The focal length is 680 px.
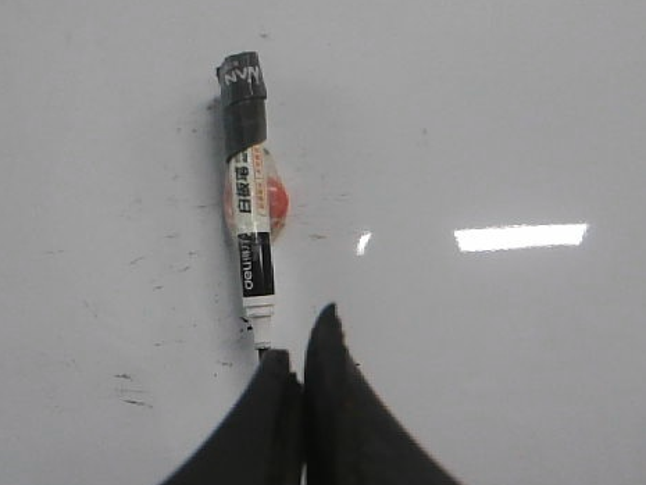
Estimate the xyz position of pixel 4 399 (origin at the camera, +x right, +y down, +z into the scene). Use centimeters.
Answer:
(-14.4, 7.1, 30.8)

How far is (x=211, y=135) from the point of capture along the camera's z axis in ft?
1.04

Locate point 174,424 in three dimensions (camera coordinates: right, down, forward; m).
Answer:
(-0.068, 0.083, 0.311)

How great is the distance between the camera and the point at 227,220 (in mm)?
302

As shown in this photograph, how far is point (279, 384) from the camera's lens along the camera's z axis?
0.11 metres

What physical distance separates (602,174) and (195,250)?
19.4cm

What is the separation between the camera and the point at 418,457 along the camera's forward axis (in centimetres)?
8.5

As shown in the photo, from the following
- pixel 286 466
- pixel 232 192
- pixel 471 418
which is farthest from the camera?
pixel 471 418

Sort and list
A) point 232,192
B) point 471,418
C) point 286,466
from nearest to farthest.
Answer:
point 286,466 → point 232,192 → point 471,418

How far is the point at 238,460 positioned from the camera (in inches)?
3.21

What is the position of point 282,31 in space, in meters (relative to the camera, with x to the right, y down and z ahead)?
(-0.019, -0.100, 0.322)

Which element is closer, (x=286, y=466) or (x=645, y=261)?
(x=286, y=466)

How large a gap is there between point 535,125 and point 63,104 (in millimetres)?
221

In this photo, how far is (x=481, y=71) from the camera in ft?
1.07

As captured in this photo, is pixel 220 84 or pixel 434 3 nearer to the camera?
pixel 220 84

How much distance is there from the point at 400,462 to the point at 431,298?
240mm

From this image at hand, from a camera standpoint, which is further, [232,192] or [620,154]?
[620,154]

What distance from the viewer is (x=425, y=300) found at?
1.047 ft

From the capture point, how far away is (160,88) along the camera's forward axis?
31.7 cm

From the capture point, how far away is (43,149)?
313 mm

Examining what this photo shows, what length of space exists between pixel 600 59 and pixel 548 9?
1.36 inches

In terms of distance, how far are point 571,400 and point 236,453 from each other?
0.27 meters

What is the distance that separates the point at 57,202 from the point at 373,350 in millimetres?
161
